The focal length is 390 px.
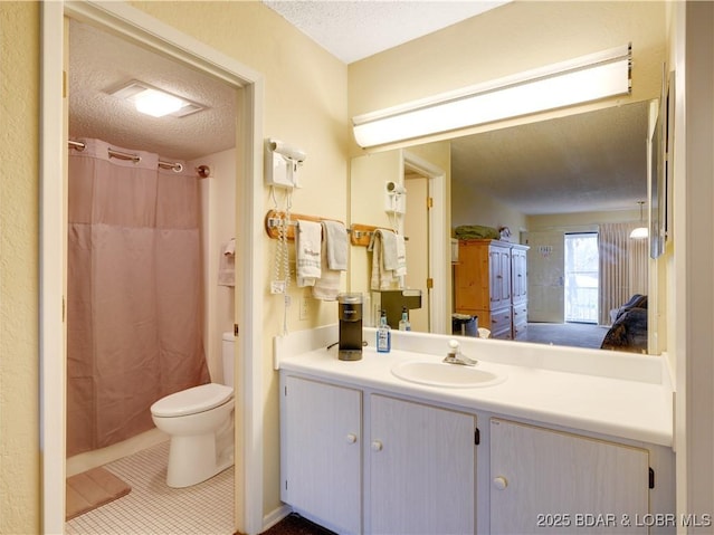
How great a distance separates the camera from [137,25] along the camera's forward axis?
1287 mm

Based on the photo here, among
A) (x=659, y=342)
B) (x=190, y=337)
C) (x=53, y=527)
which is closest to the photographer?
(x=53, y=527)

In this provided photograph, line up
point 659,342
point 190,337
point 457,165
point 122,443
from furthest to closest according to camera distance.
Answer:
point 190,337
point 122,443
point 457,165
point 659,342

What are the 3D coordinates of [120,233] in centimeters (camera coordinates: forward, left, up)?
(262, 159, 23)

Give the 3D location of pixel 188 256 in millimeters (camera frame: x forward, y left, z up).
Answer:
(3043, 1318, 88)

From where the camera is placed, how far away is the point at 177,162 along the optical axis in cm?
308

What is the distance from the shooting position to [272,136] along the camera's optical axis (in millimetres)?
1795

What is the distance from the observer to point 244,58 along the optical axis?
65.9 inches

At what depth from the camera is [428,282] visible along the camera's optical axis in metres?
2.04

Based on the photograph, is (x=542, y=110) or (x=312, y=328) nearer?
(x=542, y=110)

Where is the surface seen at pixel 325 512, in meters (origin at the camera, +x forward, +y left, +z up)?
(1.65, 0.13, -1.04)

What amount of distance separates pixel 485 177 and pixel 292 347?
1255mm

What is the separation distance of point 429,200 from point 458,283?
46cm

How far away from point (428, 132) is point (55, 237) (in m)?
1.58

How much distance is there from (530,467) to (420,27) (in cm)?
194

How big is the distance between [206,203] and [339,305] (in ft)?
6.02

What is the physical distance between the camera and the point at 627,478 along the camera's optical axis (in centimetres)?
106

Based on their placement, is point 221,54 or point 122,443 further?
point 122,443

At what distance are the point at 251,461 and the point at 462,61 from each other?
208cm

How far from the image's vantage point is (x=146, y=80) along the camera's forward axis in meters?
1.95

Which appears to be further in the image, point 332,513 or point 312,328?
point 312,328

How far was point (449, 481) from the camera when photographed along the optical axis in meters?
1.33

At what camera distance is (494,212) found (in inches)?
74.0
